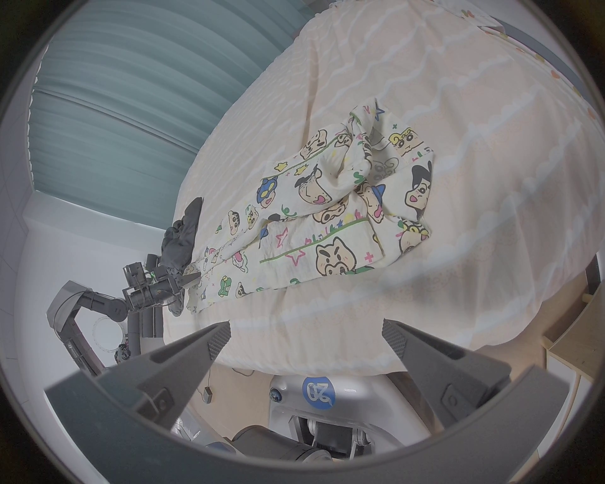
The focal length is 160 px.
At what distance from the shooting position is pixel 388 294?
0.459 feet

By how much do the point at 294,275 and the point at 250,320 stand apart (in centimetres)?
13.6

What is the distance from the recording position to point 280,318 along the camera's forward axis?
0.213 meters

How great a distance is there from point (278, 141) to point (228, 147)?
1.291ft

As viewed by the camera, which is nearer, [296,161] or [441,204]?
[441,204]

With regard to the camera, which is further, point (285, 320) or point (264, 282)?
point (264, 282)

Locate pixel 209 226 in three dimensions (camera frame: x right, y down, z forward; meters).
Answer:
(-0.293, -0.050, 0.470)

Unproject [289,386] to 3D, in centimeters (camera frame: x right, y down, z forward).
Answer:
(-3.5, 40.1, 36.3)

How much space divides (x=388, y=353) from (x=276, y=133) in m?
0.438

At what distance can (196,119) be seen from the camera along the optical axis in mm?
1127

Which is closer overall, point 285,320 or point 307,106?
point 285,320

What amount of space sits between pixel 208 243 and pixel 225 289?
18.8 cm

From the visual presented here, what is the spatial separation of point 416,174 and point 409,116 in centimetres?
9.7

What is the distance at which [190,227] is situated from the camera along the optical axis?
562 millimetres

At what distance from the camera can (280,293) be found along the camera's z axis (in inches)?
8.72

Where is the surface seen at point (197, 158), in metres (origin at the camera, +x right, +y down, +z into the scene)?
(-0.884, -0.710, 1.134)

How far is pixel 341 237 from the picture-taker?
147 millimetres

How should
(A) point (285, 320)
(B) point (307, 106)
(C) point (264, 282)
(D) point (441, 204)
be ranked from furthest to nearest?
(B) point (307, 106) → (C) point (264, 282) → (A) point (285, 320) → (D) point (441, 204)

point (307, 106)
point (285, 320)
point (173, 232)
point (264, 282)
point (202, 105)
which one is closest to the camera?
point (285, 320)

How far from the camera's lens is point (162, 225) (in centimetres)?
208.8

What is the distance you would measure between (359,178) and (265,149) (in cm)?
30.4

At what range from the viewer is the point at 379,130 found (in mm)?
176

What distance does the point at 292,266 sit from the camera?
0.620 ft
